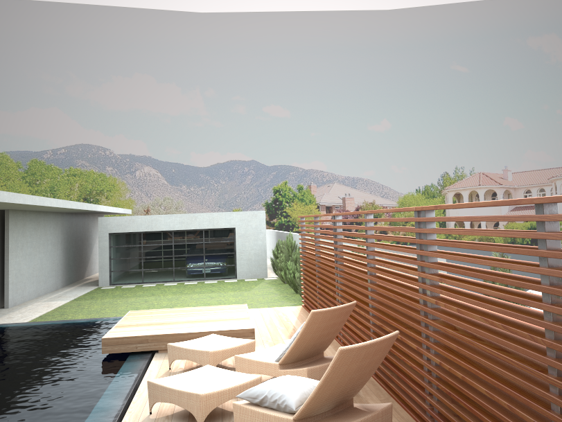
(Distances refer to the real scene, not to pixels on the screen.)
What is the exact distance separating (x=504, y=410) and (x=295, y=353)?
2766 millimetres

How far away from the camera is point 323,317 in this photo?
19.6 feet

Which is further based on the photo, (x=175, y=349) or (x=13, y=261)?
(x=13, y=261)

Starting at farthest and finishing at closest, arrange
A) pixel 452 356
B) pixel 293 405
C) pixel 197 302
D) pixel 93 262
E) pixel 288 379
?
pixel 93 262 → pixel 197 302 → pixel 288 379 → pixel 293 405 → pixel 452 356

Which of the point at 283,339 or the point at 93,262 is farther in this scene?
the point at 93,262

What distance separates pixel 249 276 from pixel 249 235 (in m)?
1.68

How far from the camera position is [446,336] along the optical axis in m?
4.48

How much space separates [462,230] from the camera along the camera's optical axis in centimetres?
392

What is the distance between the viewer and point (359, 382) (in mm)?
4659

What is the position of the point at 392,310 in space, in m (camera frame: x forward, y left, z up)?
(5.82, -1.05, -0.92)

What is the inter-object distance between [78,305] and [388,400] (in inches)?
600

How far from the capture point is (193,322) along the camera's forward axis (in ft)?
30.0

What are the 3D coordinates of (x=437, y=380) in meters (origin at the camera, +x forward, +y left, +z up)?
(4.63, -1.16, -1.25)

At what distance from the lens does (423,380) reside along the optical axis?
4.96 metres

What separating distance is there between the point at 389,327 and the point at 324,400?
1627mm

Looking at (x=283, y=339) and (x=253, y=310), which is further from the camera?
(x=253, y=310)

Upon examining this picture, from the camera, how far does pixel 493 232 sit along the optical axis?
3.48m

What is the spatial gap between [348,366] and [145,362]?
4.21 m

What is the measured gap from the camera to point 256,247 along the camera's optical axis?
25764 millimetres

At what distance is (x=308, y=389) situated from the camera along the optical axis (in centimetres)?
474

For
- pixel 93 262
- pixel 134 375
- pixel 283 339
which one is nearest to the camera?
pixel 134 375

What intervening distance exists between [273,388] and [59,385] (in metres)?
3.22

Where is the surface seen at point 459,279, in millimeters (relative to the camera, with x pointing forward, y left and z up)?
(4208, -1220, -466)
